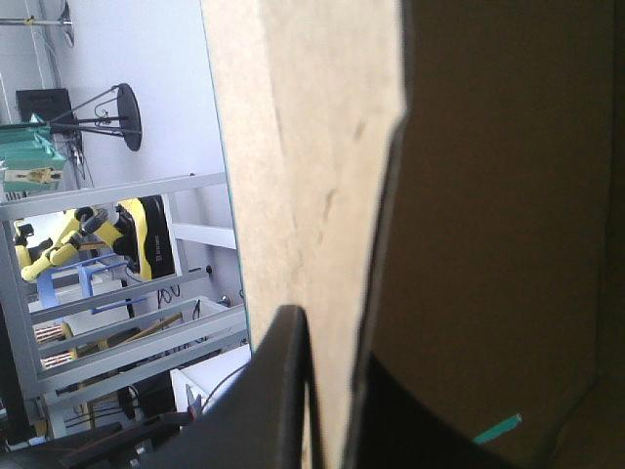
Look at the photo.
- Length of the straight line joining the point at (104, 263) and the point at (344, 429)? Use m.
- About 3.92 m.
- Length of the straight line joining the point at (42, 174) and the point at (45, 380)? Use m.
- About 2.30 m.
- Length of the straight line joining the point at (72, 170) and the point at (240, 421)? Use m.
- About 4.96 m.
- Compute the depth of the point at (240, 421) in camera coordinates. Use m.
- About 0.07 m.
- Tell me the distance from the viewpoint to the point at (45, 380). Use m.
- About 1.75 m.
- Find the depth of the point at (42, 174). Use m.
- About 3.62 m.
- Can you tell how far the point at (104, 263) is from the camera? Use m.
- About 3.66 m.
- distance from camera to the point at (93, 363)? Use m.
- About 1.85 m.
